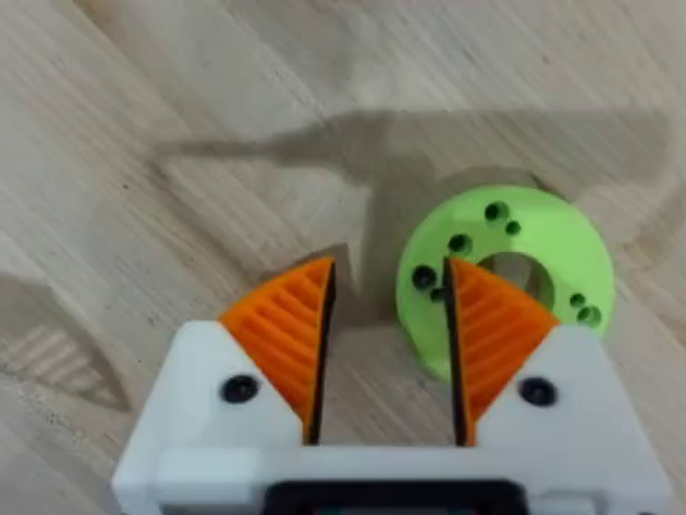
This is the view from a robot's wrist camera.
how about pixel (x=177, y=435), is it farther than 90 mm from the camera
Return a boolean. true
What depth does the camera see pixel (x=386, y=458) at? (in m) Its depth is about 0.108 m.
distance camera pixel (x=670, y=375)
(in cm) Around 23.1 cm.
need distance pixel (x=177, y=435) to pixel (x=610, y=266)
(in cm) About 17.0 cm, straight-line.
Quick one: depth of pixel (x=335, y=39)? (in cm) Somewhere near 21.2 cm.
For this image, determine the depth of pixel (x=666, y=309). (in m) That's 0.226 m.
